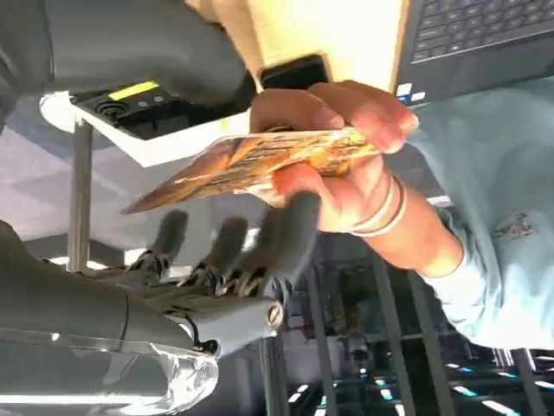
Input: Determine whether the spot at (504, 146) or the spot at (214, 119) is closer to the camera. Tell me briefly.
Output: The spot at (214, 119).
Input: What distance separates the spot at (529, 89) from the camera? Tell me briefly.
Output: Its depth is about 0.623 metres.
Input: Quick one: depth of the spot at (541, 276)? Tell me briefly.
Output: Around 0.583 metres.
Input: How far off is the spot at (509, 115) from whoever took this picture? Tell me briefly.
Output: It's 0.632 metres away.
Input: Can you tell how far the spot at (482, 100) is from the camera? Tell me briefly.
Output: I'd say 0.650 metres.
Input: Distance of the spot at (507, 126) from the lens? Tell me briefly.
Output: Its depth is about 0.633 metres.
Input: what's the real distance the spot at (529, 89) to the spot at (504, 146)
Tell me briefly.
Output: They're about 0.094 metres apart.
